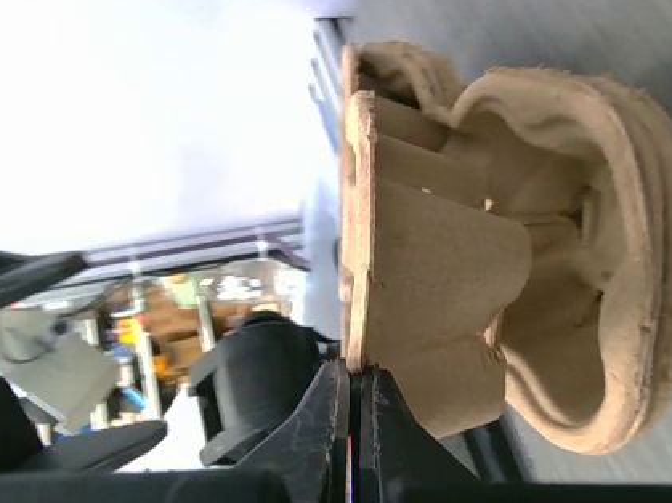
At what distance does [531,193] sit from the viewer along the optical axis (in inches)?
8.33

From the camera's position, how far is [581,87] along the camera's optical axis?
0.499 feet

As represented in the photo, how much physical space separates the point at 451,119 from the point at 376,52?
0.053m

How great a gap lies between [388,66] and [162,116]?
402 millimetres

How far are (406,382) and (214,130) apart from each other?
1.706 ft

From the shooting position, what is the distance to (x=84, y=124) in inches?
22.93

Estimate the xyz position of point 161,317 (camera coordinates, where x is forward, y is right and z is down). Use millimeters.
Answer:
(3732, -1022, 395)

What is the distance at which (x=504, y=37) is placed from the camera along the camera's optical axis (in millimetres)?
273

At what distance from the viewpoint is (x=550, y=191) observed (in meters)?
0.212

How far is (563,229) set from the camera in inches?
8.57

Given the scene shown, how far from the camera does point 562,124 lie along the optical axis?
6.27 inches

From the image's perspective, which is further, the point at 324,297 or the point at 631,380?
the point at 324,297

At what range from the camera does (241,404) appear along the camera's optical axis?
0.355m

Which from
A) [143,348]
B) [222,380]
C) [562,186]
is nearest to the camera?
[562,186]

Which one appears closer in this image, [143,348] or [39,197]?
[39,197]

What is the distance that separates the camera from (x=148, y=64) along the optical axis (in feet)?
1.797

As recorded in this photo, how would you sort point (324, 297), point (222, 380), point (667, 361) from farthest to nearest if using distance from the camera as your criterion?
point (324, 297), point (222, 380), point (667, 361)

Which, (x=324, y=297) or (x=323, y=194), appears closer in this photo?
(x=323, y=194)

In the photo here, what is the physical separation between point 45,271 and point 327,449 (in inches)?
6.44

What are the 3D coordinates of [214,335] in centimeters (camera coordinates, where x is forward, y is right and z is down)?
(360.0, -69.0, 48.3)

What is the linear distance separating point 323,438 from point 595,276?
0.150 m

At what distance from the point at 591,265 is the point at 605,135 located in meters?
0.083

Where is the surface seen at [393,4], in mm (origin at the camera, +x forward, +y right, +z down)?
(388, 35, -149)
